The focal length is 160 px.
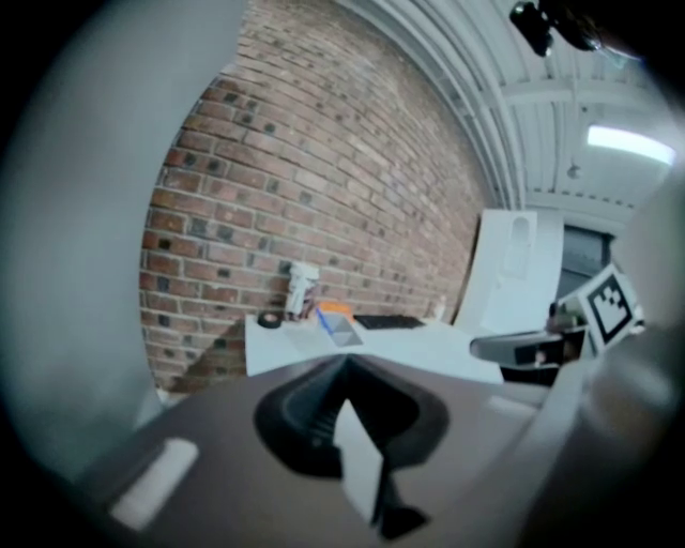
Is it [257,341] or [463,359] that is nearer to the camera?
[257,341]

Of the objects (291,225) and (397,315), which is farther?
(397,315)

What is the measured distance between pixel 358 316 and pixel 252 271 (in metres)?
0.46

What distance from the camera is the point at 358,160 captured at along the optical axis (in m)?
0.55

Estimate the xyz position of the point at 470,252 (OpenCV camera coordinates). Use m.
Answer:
(1.312, -0.239, 1.412)

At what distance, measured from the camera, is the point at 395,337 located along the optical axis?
0.61 metres

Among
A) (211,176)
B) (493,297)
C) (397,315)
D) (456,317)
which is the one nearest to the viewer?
(211,176)

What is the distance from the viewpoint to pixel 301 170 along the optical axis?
0.45 metres

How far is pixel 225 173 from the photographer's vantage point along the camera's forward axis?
34.5 cm

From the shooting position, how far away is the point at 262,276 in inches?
18.64

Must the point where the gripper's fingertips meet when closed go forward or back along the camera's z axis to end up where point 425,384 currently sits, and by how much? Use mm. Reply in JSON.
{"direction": "back", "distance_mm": 54}

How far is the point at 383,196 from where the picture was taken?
0.65 metres

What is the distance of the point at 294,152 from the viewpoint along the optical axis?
1.398ft

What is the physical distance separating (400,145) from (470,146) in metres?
1.24

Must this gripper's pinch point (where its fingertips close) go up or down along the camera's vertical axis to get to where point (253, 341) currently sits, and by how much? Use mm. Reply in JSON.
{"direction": "down", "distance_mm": 105}

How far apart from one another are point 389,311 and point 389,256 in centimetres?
30.9

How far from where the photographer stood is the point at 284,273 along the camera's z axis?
508 mm

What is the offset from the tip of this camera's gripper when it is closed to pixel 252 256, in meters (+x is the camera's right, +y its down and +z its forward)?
(-0.282, -0.110, 0.333)

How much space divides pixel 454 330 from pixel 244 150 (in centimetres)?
138.0

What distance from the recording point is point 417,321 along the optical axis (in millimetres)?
846

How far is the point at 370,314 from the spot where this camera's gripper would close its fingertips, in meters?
0.69

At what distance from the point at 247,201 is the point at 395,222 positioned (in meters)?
0.61

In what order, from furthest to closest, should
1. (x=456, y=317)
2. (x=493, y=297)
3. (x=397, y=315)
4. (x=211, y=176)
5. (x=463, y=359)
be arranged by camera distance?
(x=456, y=317)
(x=493, y=297)
(x=397, y=315)
(x=463, y=359)
(x=211, y=176)

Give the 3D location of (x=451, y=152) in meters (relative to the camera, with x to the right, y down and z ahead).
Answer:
(0.796, -0.911, 0.892)

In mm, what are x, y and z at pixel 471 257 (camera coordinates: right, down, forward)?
(1373, -190, 1465)

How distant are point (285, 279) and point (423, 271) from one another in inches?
32.22
